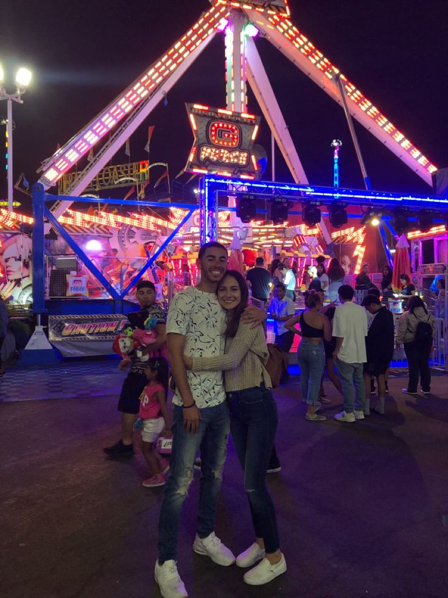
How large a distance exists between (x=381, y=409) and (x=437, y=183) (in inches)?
425

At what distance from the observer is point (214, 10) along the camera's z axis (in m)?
20.4

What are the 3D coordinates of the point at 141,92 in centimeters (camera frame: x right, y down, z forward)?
(-331, -827, 1789)

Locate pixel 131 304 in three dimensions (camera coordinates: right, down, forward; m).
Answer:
(-2.82, 0.17, 13.58)

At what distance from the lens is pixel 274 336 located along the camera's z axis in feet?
32.9

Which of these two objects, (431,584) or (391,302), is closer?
(431,584)

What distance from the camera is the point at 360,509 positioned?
3609 mm

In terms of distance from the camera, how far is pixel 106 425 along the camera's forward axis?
19.8 ft

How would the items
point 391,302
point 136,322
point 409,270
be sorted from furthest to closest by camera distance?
point 409,270 → point 391,302 → point 136,322

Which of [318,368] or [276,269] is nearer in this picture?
[318,368]

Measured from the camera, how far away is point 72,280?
1310 cm

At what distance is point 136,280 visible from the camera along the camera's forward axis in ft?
46.8

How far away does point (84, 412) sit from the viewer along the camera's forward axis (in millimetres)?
6684

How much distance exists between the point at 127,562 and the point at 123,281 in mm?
12005

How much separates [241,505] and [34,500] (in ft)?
5.78

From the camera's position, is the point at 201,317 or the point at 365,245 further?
the point at 365,245

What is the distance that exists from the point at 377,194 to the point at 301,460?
33.9 feet

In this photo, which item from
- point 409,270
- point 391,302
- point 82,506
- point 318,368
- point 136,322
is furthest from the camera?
point 409,270

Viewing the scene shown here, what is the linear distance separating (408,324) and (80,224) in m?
17.3

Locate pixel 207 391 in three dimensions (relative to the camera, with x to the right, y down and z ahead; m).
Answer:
(-0.10, 0.55, 2.65)

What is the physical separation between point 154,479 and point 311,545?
1589 millimetres

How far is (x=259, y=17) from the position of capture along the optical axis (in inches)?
835

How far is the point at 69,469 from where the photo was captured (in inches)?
178
